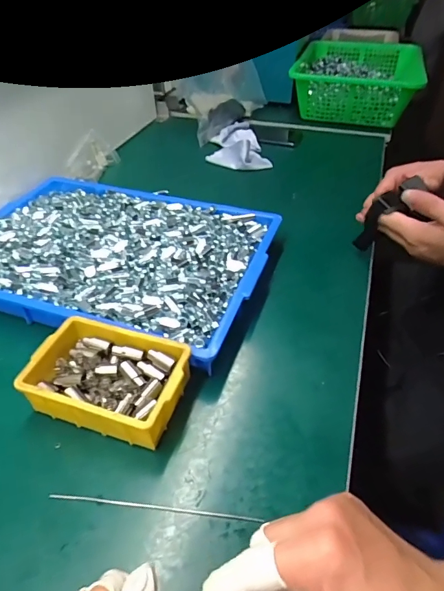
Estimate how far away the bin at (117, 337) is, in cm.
42.2
